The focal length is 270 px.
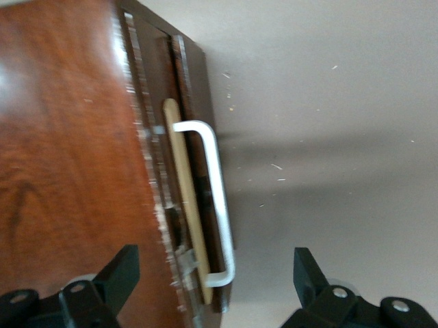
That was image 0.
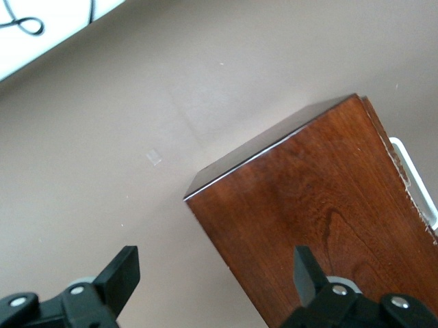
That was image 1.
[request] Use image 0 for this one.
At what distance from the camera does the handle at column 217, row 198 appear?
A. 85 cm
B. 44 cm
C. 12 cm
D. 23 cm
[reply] D
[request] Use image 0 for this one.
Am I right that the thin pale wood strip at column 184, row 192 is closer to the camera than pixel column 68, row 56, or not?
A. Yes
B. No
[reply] B
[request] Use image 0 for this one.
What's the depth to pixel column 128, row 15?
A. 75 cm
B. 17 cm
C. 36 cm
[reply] B
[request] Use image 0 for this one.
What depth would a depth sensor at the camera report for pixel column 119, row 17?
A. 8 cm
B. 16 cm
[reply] B
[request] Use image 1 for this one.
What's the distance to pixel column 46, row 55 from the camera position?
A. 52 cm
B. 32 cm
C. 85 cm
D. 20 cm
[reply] A
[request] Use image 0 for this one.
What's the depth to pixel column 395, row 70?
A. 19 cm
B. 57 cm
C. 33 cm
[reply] C
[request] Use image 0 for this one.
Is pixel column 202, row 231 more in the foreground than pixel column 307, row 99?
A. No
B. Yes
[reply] B
